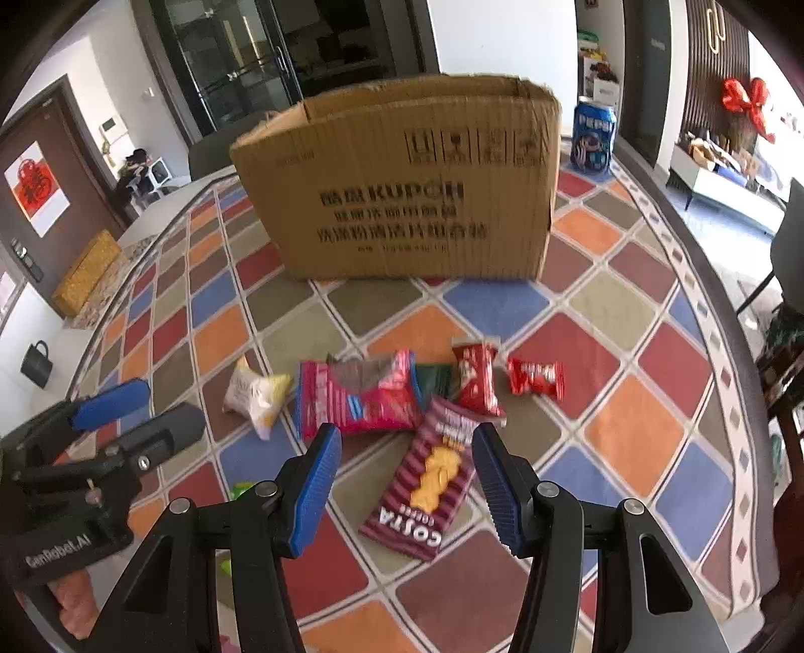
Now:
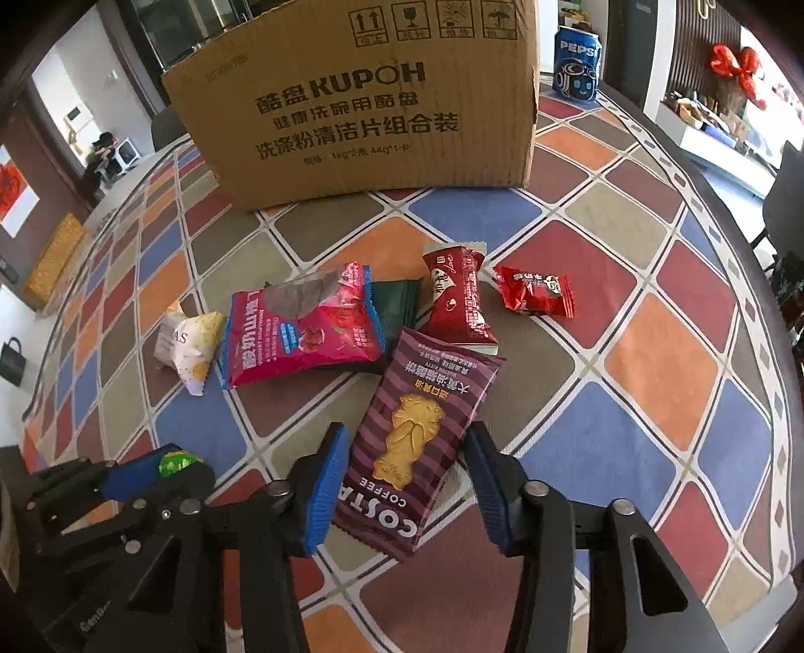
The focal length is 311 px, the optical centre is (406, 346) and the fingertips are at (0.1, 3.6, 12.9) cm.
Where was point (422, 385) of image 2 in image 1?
[447, 440]
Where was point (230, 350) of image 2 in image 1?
[303, 411]
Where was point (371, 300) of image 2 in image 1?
[416, 382]
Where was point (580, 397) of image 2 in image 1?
[563, 457]
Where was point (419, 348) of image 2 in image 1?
[445, 413]
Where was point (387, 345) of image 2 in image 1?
[424, 412]
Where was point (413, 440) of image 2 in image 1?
[440, 478]
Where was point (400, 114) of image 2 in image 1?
[441, 222]
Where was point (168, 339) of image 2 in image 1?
[241, 391]
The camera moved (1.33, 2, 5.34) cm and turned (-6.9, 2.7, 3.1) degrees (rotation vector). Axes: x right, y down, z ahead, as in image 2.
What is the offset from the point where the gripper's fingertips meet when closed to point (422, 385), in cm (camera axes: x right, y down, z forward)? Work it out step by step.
Same point in image 1: (447, 440)
Lens distortion: too large to triangulate
Depth by eye ≈ 11.9 cm
Right of the camera = (x − centre x) × depth / focal length = (422 − 406) × 11.9 / 311 = 0.6 cm
Down from the camera = (y − centre y) × depth / focal length = (385 − 346) × 11.9 / 311 = 1.5 cm
Offset = (right, down, depth) − fingertips = (0.6, 1.5, 11.9) − (0.1, 3.6, 12.9) = (0.5, -2.1, -1.0) cm
Is that point where the fingertips would close? no
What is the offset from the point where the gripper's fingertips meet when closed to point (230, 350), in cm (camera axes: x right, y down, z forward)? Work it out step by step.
Same point in image 1: (303, 411)
Lens distortion: too large to triangulate
Depth by eye ≈ 13.2 cm
Right of the camera ≈ -8.5 cm
Down from the camera ≈ 0.2 cm
Offset = (right, down, depth) − fingertips = (-8.5, 0.2, 13.2) − (0.1, 3.6, 12.9) = (-8.6, -3.4, 0.3) cm
Is that point where the fingertips would close? no
